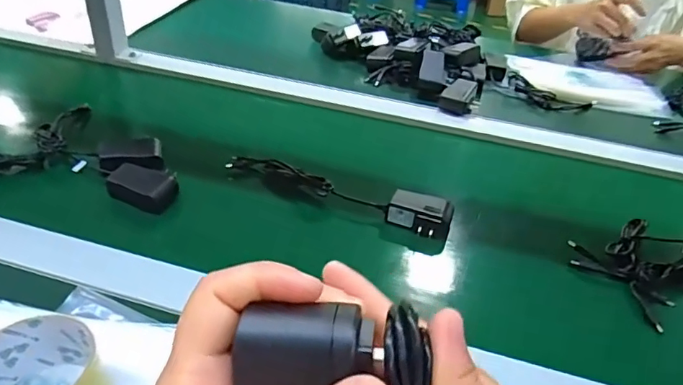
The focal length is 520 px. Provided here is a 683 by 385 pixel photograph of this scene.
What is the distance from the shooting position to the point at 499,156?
0.837m

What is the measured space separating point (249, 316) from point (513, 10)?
1.165 meters

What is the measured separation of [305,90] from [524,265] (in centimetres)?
45.4

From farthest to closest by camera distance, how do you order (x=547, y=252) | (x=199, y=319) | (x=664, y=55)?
(x=664, y=55), (x=547, y=252), (x=199, y=319)

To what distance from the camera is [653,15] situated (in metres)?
1.084

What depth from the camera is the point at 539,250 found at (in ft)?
2.577

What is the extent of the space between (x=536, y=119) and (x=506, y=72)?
0.107 meters

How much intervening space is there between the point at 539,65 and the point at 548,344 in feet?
1.803

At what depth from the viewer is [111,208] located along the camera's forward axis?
601 mm

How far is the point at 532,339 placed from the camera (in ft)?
2.482

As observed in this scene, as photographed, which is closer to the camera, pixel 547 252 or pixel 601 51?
pixel 547 252

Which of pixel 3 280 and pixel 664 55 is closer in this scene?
pixel 3 280

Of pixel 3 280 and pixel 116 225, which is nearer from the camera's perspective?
pixel 116 225

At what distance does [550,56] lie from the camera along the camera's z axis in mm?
1122

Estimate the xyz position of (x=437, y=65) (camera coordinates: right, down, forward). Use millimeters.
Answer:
(159, -209, 856)

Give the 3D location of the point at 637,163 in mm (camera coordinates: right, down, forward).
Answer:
(431, -42, 754)

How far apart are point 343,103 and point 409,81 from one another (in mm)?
121

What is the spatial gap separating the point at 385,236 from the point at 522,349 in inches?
12.68

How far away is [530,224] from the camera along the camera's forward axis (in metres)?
0.798

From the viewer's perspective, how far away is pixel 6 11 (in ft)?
3.976

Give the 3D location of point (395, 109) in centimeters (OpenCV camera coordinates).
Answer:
(8.8, -13.7, 85.5)

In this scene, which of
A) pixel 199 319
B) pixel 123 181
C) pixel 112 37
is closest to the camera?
pixel 199 319

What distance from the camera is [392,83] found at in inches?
35.18
